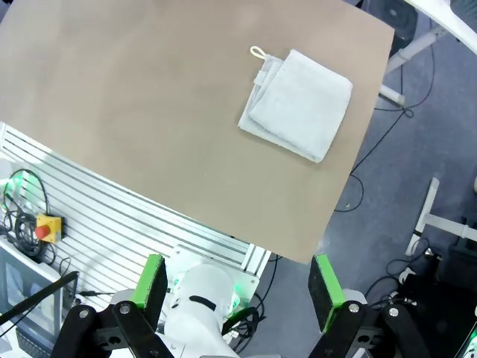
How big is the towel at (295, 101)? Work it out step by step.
True span: about 18.8 cm
Edge pixels: (253, 83), (340, 122)
Span in the image = sqrt((340 - 253)^2 + (122 - 83)^2) = 95 px
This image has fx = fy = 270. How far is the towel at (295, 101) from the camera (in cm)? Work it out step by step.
Depth = focal length * true span / span in the image = 270 * 18.8 / 95 = 53.4 cm
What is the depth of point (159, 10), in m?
0.519
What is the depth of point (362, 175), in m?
1.398
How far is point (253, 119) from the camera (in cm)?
50.5
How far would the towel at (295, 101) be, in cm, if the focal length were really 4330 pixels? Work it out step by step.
Depth = focal length * true span / span in the image = 4330 * 18.8 / 95 = 856.9 cm
